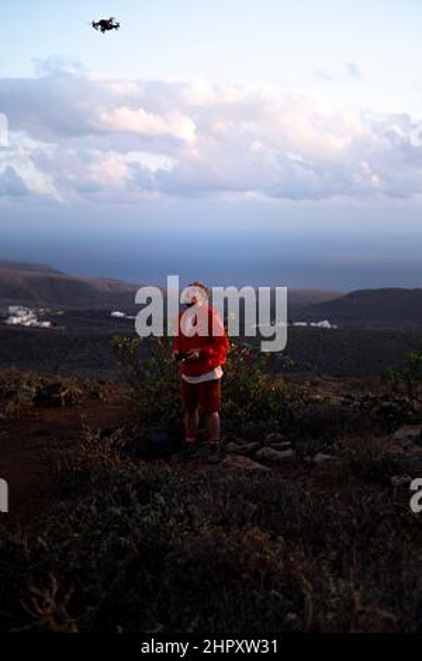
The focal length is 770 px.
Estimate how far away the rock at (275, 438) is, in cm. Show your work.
Edges: (264, 440), (289, 440)
Real size ≈ 23.5 cm
Size in pixels = 289 - 264 = 25 px
Distance = focal length * real size / size in pixels = 770 * 23.5 / 25 = 723.8 cm
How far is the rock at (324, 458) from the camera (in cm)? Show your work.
Edges: (312, 460), (336, 457)
Real size ≈ 19.8 cm
Size in pixels = sqrt((336 - 312)^2 + (460 - 457)^2) = 24 px
Distance = focal length * real size / size in pixels = 770 * 19.8 / 24 = 635.2 cm
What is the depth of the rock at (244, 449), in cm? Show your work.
Edges: (223, 448), (259, 448)
Real size ≈ 32.3 cm
Size in pixels = 259 - 223 = 36 px
Distance = focal length * real size / size in pixels = 770 * 32.3 / 36 = 690.9 cm
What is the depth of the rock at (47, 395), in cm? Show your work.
Edges: (33, 397), (64, 397)
Real size ≈ 37.7 cm
Size in pixels = 64 - 33 = 31 px
Distance = focal length * real size / size in pixels = 770 * 37.7 / 31 = 936.4 cm
